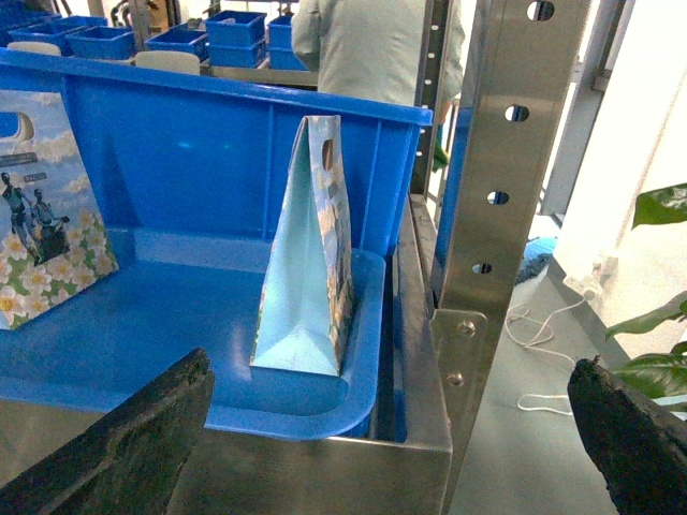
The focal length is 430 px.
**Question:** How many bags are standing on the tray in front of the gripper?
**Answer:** There are two bags on the tray.

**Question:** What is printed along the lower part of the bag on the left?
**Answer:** White flowers

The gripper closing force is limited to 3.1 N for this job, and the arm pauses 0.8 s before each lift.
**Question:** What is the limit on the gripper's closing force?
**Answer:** The closing force is limited to 3.1 N.

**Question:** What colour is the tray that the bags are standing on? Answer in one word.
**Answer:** Blue

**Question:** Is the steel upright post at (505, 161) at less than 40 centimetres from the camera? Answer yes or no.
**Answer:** yes

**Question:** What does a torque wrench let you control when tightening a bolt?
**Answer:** How much turning force is applied

